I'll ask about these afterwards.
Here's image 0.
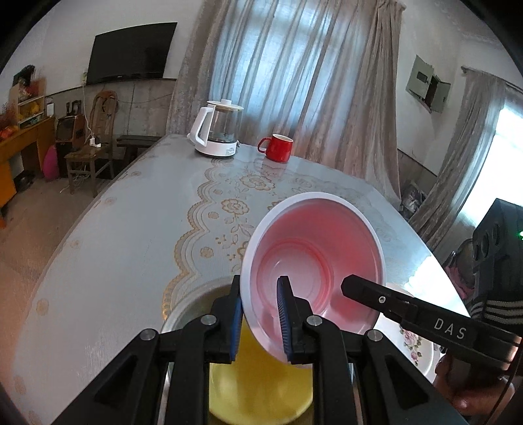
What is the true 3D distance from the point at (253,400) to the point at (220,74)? 1.95 m
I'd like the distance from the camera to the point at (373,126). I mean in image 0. 1.49 m
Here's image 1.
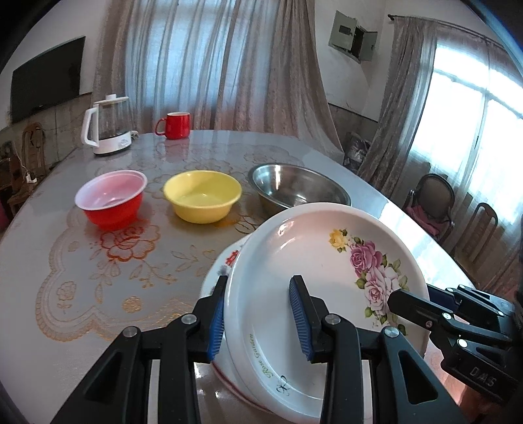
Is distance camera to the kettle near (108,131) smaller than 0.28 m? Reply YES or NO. NO
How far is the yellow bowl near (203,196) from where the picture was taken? 0.33 m
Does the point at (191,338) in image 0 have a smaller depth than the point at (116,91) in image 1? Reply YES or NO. YES
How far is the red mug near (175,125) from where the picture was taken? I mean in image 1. 0.56 m
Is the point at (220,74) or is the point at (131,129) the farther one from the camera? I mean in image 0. the point at (131,129)
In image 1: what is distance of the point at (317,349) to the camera 0.06 m
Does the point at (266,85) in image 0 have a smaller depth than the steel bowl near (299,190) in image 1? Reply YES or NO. NO
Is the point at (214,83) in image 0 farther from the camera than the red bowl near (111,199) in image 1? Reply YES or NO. YES
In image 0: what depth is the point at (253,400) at 0.14 m
